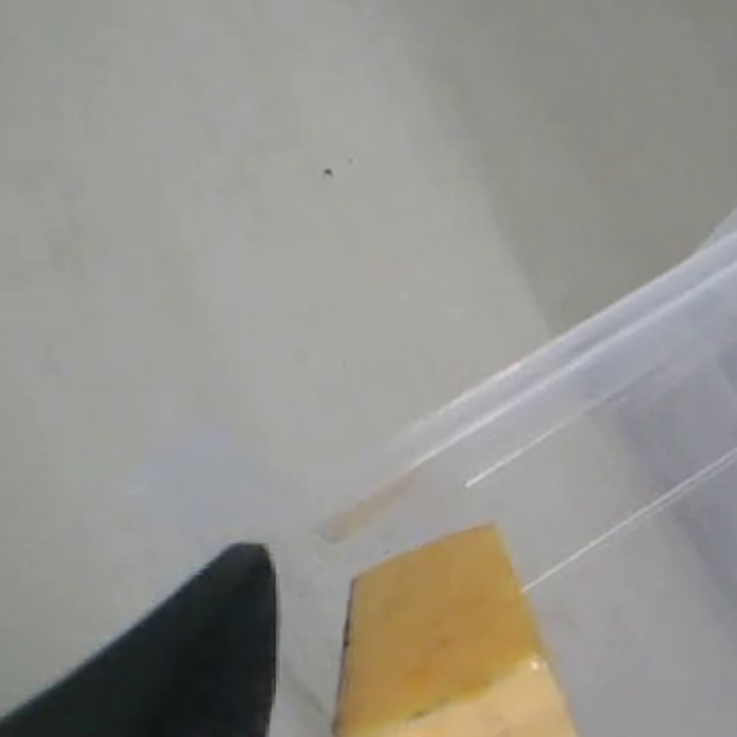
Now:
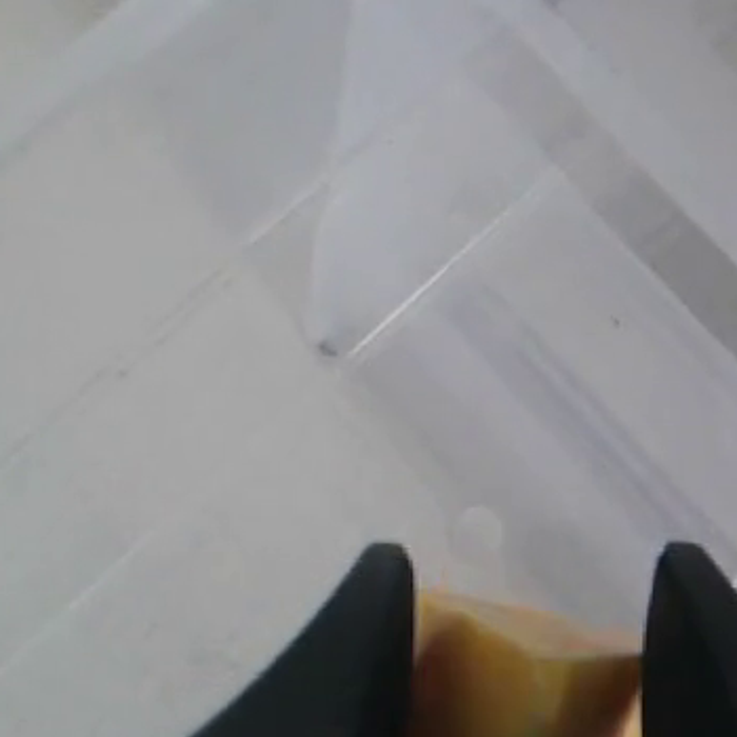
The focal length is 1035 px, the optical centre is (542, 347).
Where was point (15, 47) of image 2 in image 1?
[383, 91]
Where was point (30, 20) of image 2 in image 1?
[396, 69]
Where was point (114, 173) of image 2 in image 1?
[448, 212]
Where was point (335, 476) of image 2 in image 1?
[593, 497]
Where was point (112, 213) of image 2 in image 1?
[444, 245]
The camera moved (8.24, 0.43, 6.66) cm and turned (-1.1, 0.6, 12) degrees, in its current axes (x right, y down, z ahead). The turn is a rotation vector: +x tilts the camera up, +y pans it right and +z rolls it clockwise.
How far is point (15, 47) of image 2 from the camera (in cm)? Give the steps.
Match in image 1: (383, 91)
Lens distortion: small
With the camera's turn undone = (383, 91) rotated by (1.1, -0.6, -12) degrees = (319, 110)
Disparity in x = 319 − 15 = 304 px
Pixels from centre = 319 − 542 = -223 px
Depth = (focal length × move right − pixels from centre × move ahead) / disparity = (1035 × 8.24 − (-223) × 6.66) / 304 = (8528.4 − (-1485.18)) / 304 = 10013.58 / 304 = 32.9 cm
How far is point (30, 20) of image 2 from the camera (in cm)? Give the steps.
Match in image 1: (396, 69)
Lens distortion: small
With the camera's turn undone = (396, 69) rotated by (1.1, -0.6, -12) degrees = (327, 85)
Disparity in x = 327 − 30 = 297 px
Pixels from centre = 327 − 542 = -215 px
Depth = (focal length × move right − pixels from centre × move ahead) / disparity = (1035 × 8.24 − (-215) × 6.66) / 297 = (8528.4 − (-1431.9)) / 297 = 9960.3 / 297 = 33.5 cm
